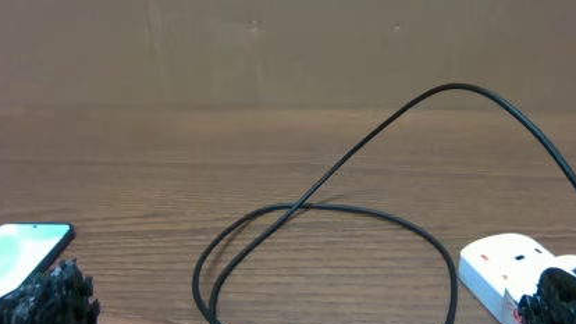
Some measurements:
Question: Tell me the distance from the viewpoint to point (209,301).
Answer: Approximately 13.6 inches

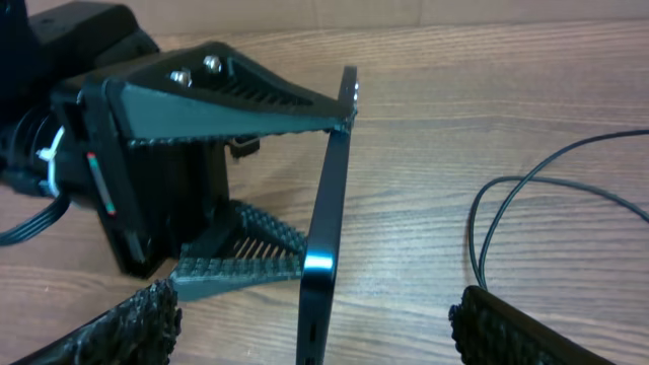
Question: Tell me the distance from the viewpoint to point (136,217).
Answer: Approximately 5.3 inches

